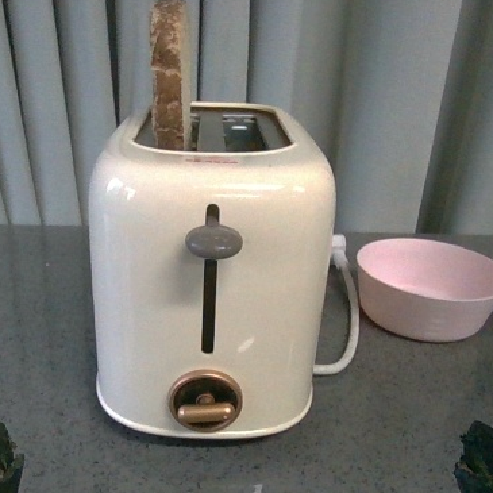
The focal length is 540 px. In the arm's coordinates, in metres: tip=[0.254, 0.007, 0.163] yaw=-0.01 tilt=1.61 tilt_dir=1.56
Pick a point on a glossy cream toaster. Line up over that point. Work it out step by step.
Glossy cream toaster: at (214, 291)
Where the gripper would land: below the picture
Error right in the picture ≈ 0.008 m
Error up in the picture ≈ 0.149 m
Picture right, in the arm's axes = (cos(yaw), sin(yaw)) = (cos(-0.01), sin(-0.01)) = (1.000, -0.010)
Picture up, in the arm's axes = (-sin(yaw), cos(yaw)) = (0.010, 1.000)
Move = error right × picture right + error up × picture up = 0.008 × (1.000, -0.010) + 0.149 × (0.010, 1.000) = (0.009, 0.149) m
New position = tip + move = (0.254, 0.007) + (0.009, 0.149) = (0.263, 0.156) m
Length of the move = √(0.009² + 0.149²) = 0.149 m
Already lined up (within 0.02 m)? 0.149 ≥ 0.02, so no
